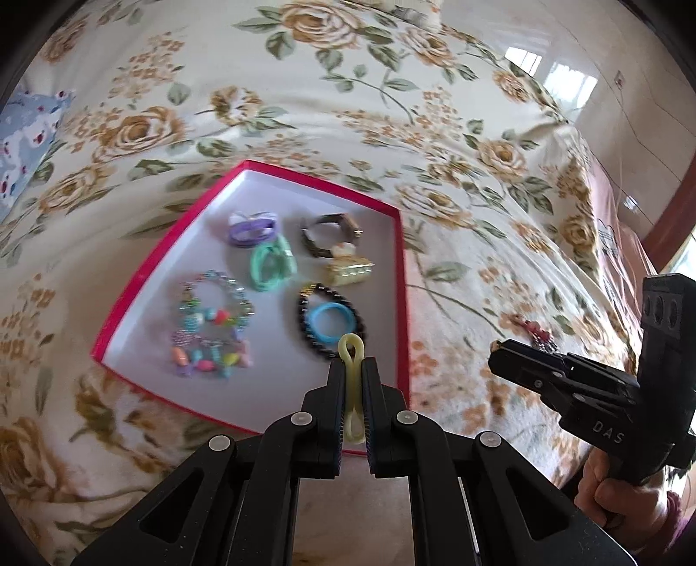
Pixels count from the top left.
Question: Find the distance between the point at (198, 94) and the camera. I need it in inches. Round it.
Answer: The point at (198, 94) sits about 12 inches away.

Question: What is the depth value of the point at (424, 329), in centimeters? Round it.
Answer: Roughly 24 centimeters from the viewpoint.

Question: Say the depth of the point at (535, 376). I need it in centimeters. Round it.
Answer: Its depth is about 13 centimeters.

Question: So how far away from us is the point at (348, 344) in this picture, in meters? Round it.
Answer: I'd estimate 0.12 meters.

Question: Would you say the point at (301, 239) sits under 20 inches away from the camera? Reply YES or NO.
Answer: YES

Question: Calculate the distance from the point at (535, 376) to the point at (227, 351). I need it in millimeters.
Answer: Straight line: 204 millimeters.

